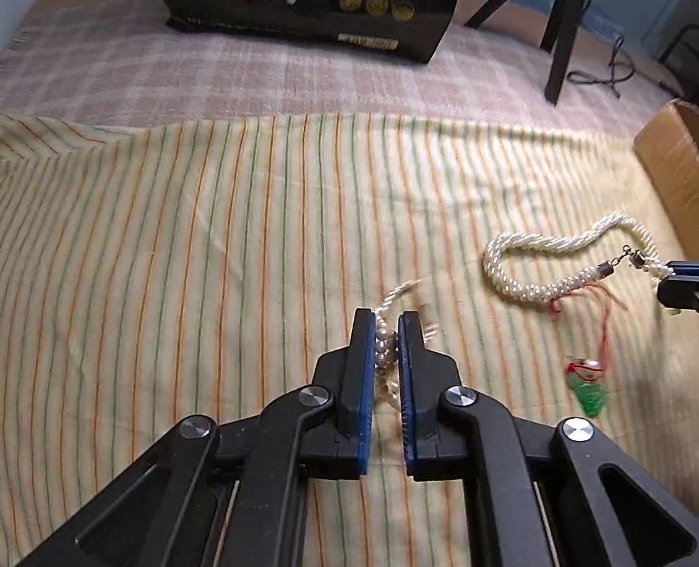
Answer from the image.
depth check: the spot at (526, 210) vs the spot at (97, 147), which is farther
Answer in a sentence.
Depth comparison of the spot at (526, 210) and the spot at (97, 147): the farther is the spot at (526, 210).
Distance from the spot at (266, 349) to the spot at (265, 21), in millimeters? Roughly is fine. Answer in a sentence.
Taking depth into account, the spot at (265, 21) and the spot at (266, 349) are 237 mm apart.
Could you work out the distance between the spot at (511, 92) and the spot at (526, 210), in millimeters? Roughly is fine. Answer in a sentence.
As the crow flies, the spot at (511, 92) to the spot at (526, 210) is 132 mm.
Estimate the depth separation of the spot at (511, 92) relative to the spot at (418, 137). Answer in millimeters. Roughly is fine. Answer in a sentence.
The depth offset of the spot at (511, 92) relative to the spot at (418, 137) is 48 mm.
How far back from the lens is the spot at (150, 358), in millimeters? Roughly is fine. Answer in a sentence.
The scene depth at the spot at (150, 358) is 145 mm.
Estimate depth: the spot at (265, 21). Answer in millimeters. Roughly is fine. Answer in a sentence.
The scene depth at the spot at (265, 21) is 233 mm.
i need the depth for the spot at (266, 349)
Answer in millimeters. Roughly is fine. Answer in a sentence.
The spot at (266, 349) appears at a camera distance of 157 mm.
